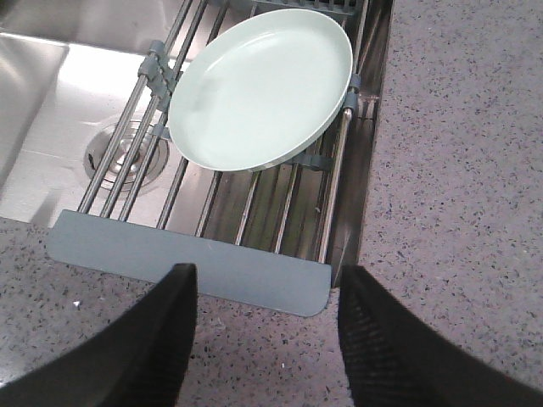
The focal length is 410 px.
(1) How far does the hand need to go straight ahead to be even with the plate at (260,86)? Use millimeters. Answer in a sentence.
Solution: The gripper's remaining advance to be level with the plate at (260,86) is 325 mm.
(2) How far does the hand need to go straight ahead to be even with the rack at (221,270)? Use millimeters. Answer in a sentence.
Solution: The gripper's remaining advance to be level with the rack at (221,270) is 135 mm.
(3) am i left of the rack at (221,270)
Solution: no
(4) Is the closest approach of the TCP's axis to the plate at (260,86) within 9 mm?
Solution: no
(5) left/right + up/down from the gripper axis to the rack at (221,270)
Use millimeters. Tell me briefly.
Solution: Move 33 mm to the left and 77 mm down.
